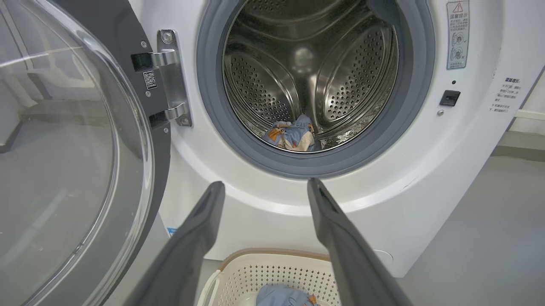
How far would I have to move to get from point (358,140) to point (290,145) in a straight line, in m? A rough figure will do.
About 0.16 metres, straight-line.
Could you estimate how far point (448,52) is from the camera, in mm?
246 millimetres or so.
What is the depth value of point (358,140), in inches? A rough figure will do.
About 14 inches.
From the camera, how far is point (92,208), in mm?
It's 208 millimetres away.
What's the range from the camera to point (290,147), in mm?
474 millimetres, roughly.
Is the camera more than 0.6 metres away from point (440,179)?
no
